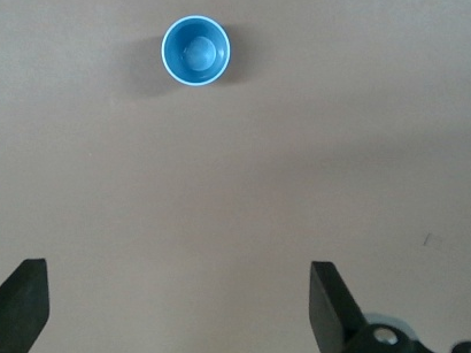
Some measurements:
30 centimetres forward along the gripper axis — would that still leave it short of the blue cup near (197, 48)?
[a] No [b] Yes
b
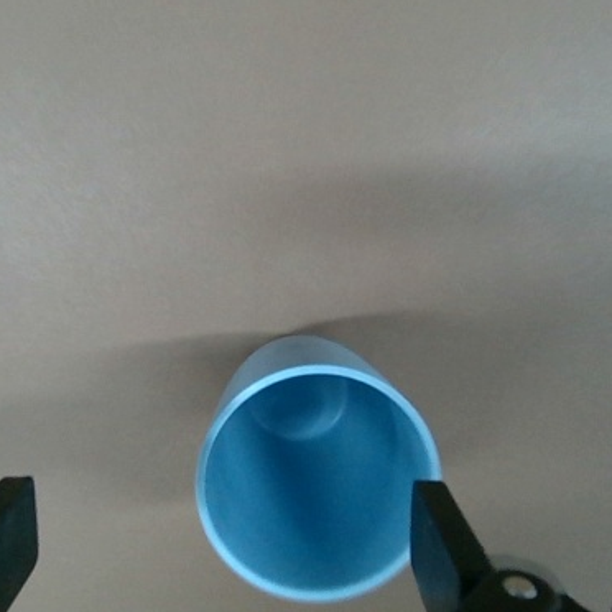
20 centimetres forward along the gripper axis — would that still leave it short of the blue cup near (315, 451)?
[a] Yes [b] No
b
